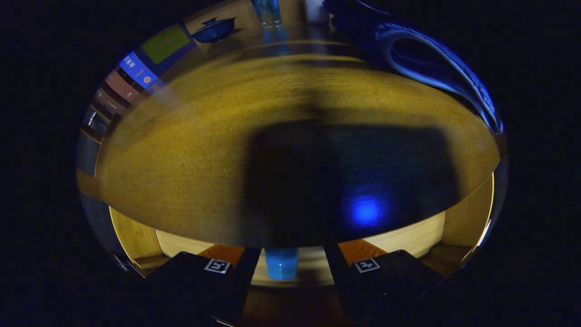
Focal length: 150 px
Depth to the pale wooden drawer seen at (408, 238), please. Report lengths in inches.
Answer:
5.7 inches
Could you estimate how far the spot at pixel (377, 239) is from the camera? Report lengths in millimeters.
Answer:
148 millimeters
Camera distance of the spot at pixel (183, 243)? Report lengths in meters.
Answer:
0.158 meters
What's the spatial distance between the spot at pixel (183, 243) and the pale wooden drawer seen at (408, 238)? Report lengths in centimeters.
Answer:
34.6 centimeters
